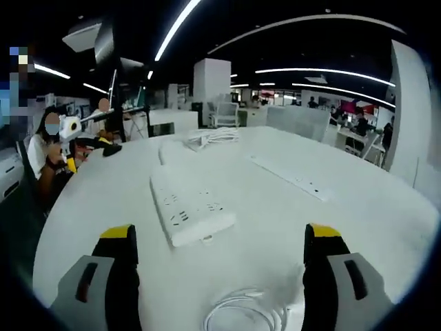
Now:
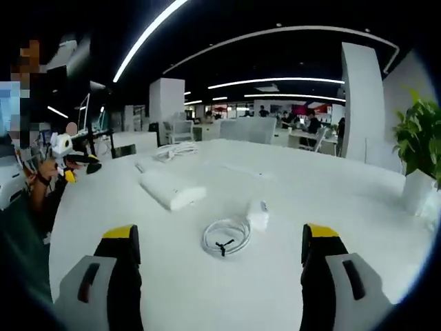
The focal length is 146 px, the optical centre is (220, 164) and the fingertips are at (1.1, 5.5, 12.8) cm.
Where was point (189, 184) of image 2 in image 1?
[214, 199]
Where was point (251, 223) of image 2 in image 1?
[292, 311]
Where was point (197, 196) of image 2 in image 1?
[219, 226]
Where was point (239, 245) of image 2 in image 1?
out of view
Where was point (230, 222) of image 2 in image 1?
[256, 303]
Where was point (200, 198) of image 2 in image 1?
[224, 228]
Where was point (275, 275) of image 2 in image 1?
out of view
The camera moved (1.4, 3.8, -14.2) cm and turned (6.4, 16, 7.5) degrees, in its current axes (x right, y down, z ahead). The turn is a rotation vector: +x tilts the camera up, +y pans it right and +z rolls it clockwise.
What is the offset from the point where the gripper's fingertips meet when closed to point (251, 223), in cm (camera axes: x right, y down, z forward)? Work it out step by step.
Match in image 1: (292, 311)
Lens distortion: too large to triangulate
Estimated depth ≈ 21.1 cm
Right of the camera ≈ 4.9 cm
Down from the camera ≈ 9.1 cm
Offset = (right, down, depth) − fingertips = (4.9, 9.1, 21.1) − (1.1, 5.5, 12.8) = (3.8, 3.6, 8.3) cm
If I closed now, would that point be between the fingertips? no
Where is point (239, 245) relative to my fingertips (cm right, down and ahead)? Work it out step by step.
Match in image 1: out of view, so can't triangulate
Estimated depth ≈ 17.4 cm
Right of the camera ≈ 2.5 cm
Down from the camera ≈ 11.0 cm
Offset = (right, down, depth) − fingertips = (2.5, 11.0, 17.4) − (1.1, 5.5, 12.8) = (1.4, 5.5, 4.6) cm
If I closed now, would that point be between the fingertips? no
